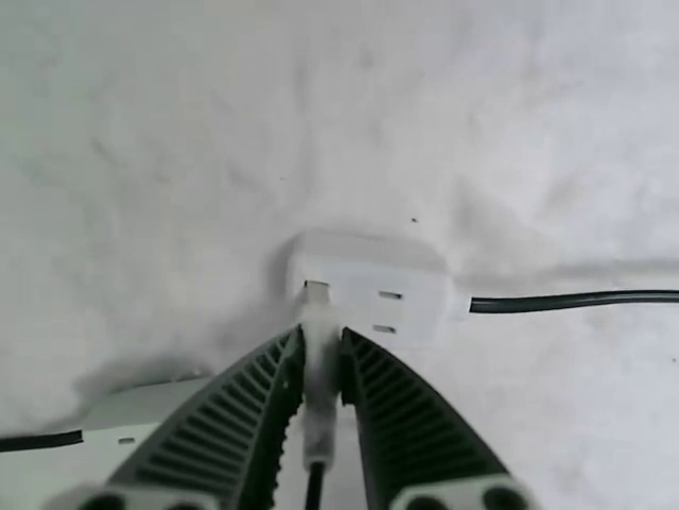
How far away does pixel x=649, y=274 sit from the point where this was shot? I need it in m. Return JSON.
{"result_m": 0.184}
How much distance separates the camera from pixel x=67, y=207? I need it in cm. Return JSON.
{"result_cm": 18.2}
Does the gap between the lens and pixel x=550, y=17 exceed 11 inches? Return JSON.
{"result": false}
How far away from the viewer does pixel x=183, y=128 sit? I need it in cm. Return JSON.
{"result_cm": 16.7}
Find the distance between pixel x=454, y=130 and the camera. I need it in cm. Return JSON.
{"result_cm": 16.6}
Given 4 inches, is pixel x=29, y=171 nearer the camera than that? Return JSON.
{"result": false}
